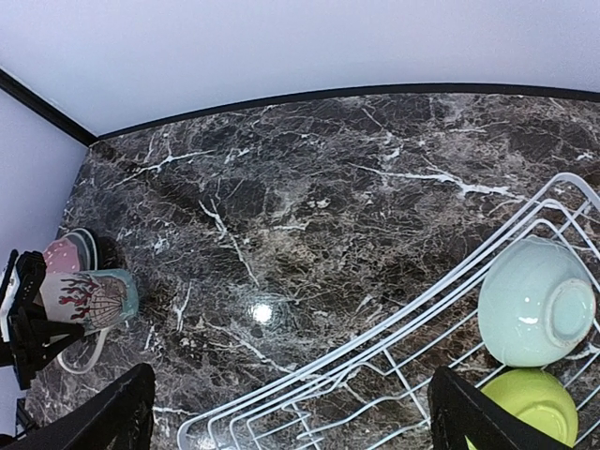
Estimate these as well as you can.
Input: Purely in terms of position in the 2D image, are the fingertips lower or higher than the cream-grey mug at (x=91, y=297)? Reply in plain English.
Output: In the 2D image, the fingertips appear lower than the cream-grey mug at (x=91, y=297).
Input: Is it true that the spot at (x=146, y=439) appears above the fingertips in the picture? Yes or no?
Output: No.
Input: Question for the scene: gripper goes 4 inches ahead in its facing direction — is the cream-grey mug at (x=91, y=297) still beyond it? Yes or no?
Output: yes
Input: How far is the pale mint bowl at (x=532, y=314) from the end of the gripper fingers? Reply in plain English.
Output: 8 inches from the fingertips.
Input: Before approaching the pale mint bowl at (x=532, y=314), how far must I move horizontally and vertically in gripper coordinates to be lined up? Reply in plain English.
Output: To center the pale mint bowl at (x=532, y=314) on the tool axis, the gripper moves 7 inches to the right and 2 inches down.
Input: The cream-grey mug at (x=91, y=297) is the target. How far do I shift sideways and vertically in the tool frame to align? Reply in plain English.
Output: You'd move 10 inches to the left and 5 inches down.
